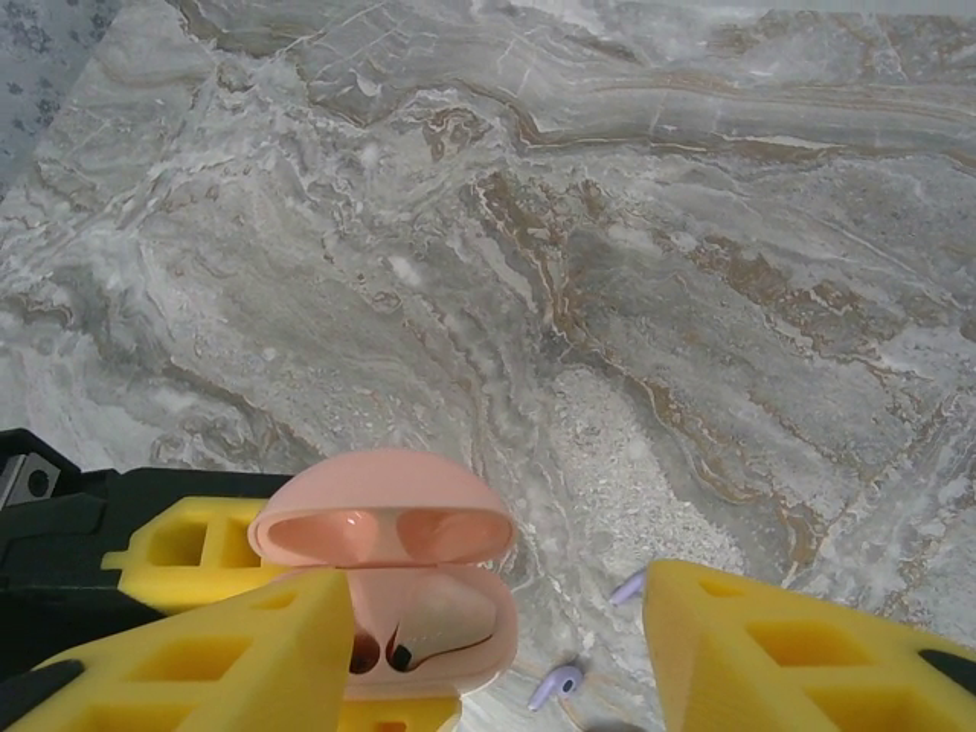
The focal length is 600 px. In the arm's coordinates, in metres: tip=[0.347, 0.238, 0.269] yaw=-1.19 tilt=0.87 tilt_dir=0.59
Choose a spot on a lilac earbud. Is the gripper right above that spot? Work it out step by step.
Lilac earbud: at (565, 679)
Where the gripper would land: (609, 600)
Error right in the picture ≈ -0.026 m
Error up in the picture ≈ -0.038 m
Picture right, in the arm's axes = (cos(yaw), sin(yaw)) = (cos(-1.19), sin(-1.19)) = (0.372, -0.928)
Picture up, in the arm's axes = (-sin(yaw), cos(yaw)) = (0.928, 0.372)
Move = error right × picture right + error up × picture up = -0.026 × (0.372, -0.928) + (-0.038) × (0.928, 0.372) = (-0.045, 0.010) m
New position = tip + move = (0.347, 0.238) + (-0.045, 0.010) = (0.302, 0.248) m
Length of the move = √((-0.045)² + 0.010²) = 0.046 m
Lined up (within 0.02 m)? 0.046 ≥ 0.02, so no
